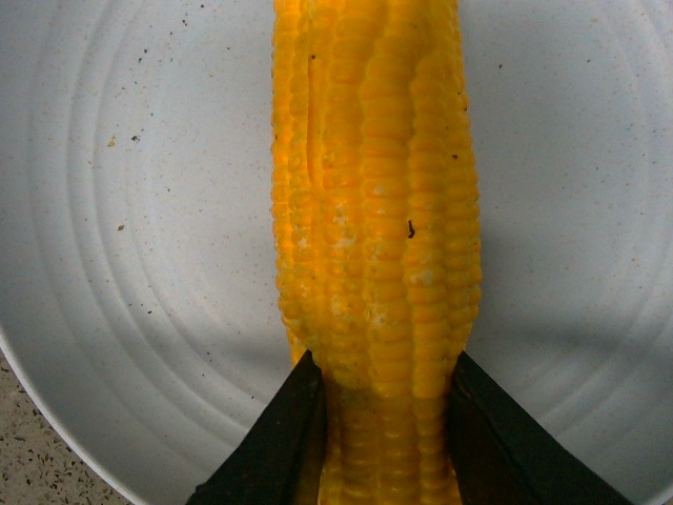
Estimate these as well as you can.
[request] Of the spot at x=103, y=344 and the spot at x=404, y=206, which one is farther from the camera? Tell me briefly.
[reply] Probably the spot at x=103, y=344.
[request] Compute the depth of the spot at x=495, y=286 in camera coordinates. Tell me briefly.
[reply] Roughly 127 millimeters.
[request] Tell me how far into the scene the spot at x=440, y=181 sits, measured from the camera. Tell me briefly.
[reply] Roughly 77 millimeters.
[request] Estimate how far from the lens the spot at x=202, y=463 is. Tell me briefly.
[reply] The spot at x=202, y=463 sits about 121 millimeters away.
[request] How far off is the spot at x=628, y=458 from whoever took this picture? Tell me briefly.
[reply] Roughly 115 millimeters from the viewpoint.
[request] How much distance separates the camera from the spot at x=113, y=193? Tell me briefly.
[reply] 124 millimeters, roughly.
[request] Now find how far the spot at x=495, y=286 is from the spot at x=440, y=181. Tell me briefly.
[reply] Approximately 62 millimeters.
